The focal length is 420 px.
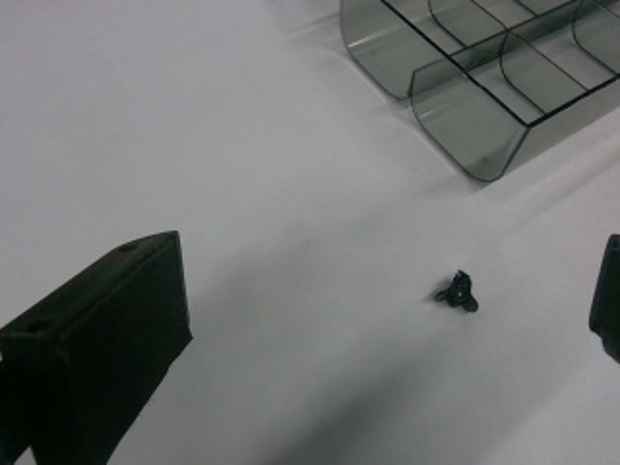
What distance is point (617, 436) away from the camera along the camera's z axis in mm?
137

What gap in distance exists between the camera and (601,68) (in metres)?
0.221

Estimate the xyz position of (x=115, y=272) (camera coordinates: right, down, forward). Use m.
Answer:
(-0.032, 0.007, 0.074)

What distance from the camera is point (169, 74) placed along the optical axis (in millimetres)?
232

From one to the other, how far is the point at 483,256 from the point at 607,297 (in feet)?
0.307

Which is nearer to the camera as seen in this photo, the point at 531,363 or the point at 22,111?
the point at 531,363

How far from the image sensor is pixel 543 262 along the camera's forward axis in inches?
6.64

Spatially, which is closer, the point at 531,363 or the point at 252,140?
the point at 531,363

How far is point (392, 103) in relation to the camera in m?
0.215

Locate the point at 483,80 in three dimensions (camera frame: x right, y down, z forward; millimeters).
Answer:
(92, -80, 214)

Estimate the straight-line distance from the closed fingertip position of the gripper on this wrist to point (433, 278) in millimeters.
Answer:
64

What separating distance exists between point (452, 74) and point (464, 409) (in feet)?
0.422

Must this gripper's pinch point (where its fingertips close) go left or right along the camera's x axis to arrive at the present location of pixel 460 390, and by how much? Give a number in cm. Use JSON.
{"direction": "right", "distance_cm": 3.4}

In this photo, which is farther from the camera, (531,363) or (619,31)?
(619,31)

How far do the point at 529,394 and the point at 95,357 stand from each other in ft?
0.466

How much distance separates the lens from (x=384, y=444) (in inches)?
5.52

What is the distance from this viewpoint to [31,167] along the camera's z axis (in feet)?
0.671

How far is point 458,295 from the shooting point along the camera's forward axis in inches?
6.35

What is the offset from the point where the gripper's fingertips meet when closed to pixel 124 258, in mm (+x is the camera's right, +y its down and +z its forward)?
(-53, -3, -34)

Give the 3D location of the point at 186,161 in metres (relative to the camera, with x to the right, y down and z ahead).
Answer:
(-0.057, -0.033, 0.202)

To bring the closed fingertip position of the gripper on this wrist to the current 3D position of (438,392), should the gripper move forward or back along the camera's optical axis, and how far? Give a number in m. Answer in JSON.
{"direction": "forward", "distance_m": 0.035}

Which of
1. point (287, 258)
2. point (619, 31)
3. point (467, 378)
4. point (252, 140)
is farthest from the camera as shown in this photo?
point (619, 31)

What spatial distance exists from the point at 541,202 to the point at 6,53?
0.948 feet

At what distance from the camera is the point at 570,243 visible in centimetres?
17.3

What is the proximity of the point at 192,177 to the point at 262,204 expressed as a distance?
0.036 metres

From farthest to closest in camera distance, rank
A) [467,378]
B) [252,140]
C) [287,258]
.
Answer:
[252,140], [287,258], [467,378]

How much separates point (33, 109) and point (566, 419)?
0.900ft
